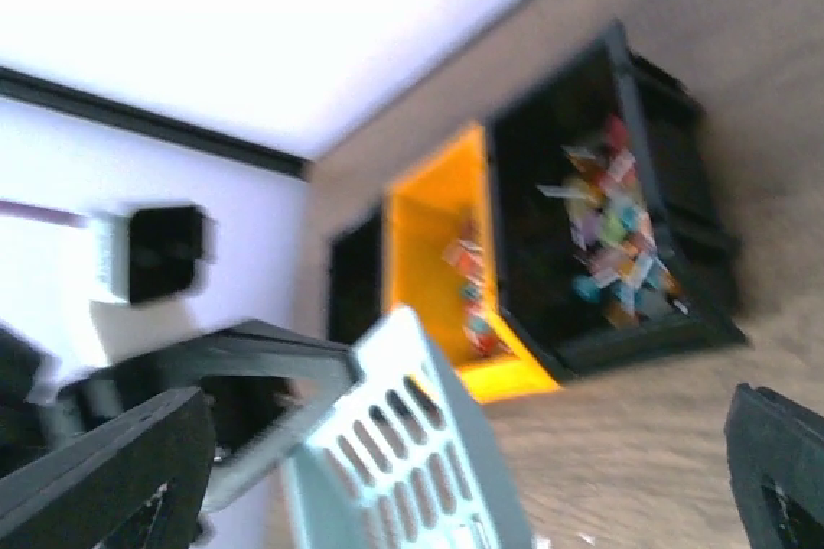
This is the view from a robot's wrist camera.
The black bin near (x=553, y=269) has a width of 12.8 centimetres.
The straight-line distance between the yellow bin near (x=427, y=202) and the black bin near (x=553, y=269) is 15.0 centimetres.
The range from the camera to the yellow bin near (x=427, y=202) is 48.2 centimetres.
